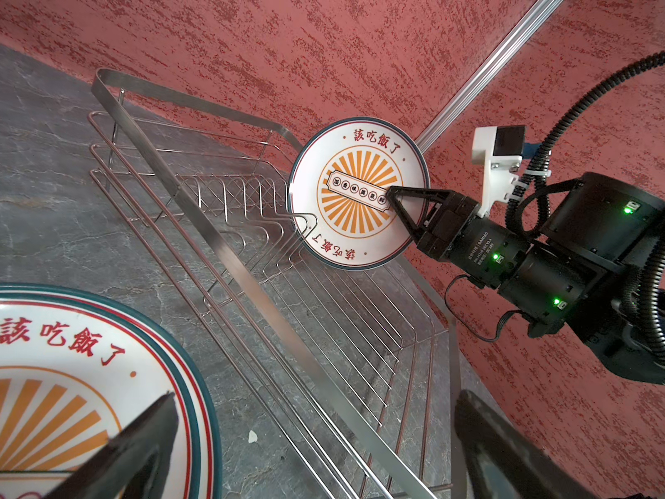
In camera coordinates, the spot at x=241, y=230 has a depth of 0.400 metres.
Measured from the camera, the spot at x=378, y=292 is 0.583 metres away.
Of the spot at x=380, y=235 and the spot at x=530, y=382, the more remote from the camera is the spot at x=530, y=382.
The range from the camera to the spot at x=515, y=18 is 0.717 metres.
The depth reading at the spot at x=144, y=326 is 0.192 metres.
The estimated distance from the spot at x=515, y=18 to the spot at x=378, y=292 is 0.725 metres.
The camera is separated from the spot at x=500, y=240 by 0.282 metres.
